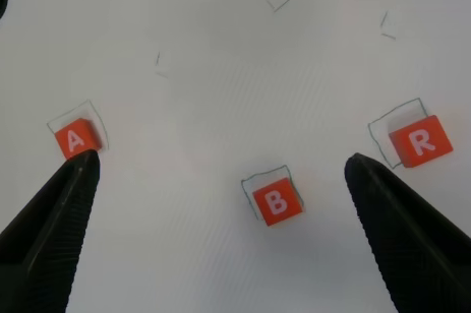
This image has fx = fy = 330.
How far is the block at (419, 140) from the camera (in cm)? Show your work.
Physical span ≈ 2.8 cm
Opposite edges: (413, 124), (428, 159)
Span in the image = √((428 − 413)² + (159 − 124)²) = 38 px
Distance from the camera = focal length × physical span / span in the image = 330 × 2.8 / 38 = 24.3 cm
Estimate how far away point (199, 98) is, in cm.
28.2
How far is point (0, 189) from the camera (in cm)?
32.1
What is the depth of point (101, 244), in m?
0.30
